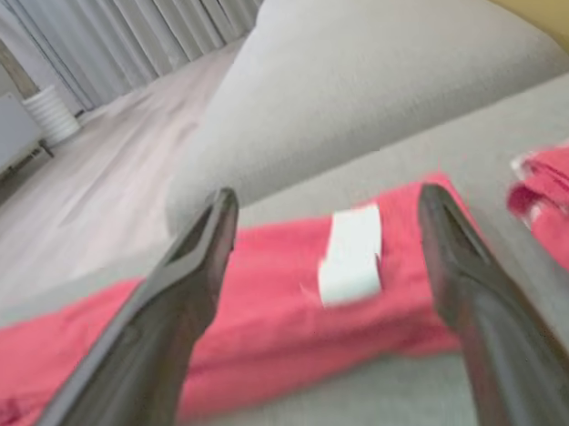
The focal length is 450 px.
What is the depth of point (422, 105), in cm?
51.0
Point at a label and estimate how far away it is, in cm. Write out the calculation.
Location: (348, 248)
Endpoints: (326, 255), (380, 255)
Size in pixels = 380 − 326 = 54 px
True size ≈ 2.6 cm
Distance = focal length × true size / size in pixels = 450 × 2.6 / 54 = 21.7 cm
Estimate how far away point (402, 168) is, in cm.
33.7
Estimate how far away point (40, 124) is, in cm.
287.2
